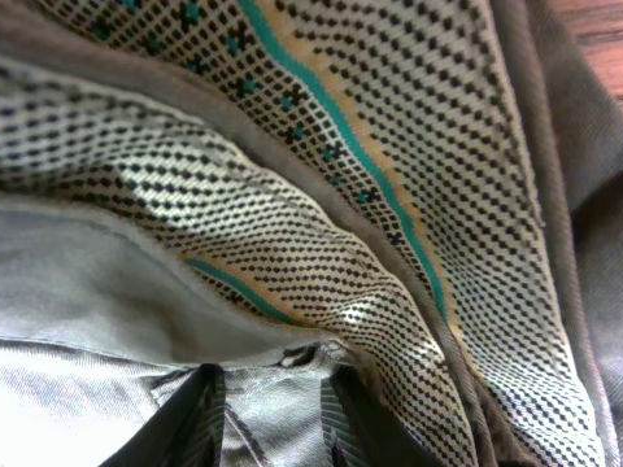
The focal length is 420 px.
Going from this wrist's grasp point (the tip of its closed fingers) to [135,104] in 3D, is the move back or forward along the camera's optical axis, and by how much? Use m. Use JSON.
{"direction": "back", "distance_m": 0.024}

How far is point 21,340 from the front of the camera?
0.099m

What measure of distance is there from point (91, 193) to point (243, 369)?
0.054 m

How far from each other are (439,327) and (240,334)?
1.75 inches

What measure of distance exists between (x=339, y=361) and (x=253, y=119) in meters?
0.058

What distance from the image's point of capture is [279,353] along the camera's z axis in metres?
0.098

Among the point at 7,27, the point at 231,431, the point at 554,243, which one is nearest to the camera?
the point at 7,27

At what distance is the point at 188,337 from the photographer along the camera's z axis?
9.8cm

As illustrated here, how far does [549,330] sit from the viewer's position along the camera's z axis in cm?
9.2

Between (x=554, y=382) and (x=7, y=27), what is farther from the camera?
(x=554, y=382)

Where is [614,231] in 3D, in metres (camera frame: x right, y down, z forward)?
(0.057, 0.000, 0.085)

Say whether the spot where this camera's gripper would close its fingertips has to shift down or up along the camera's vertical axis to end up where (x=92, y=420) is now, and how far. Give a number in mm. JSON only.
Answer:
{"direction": "down", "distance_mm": 20}

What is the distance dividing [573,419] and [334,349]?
0.193 feet

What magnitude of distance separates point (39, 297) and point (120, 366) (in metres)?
0.026

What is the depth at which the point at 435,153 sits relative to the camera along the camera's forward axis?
0.265ft

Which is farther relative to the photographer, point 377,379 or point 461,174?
point 377,379

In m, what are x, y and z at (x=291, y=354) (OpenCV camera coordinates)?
(-0.005, 0.029, 0.100)

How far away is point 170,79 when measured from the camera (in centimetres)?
7.1

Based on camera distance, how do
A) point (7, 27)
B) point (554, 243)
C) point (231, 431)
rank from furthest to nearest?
point (231, 431)
point (554, 243)
point (7, 27)

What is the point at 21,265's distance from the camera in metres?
0.086

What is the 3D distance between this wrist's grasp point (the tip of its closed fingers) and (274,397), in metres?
0.015

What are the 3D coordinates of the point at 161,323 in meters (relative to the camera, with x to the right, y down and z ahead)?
(-0.036, 0.022, 0.098)

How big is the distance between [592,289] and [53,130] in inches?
4.29

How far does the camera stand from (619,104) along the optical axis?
0.073 m

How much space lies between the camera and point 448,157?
0.264ft

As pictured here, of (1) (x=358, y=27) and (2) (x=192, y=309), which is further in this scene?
(2) (x=192, y=309)

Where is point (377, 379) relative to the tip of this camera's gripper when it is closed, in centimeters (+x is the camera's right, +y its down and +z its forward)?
(2.4, 0.0, 0.7)
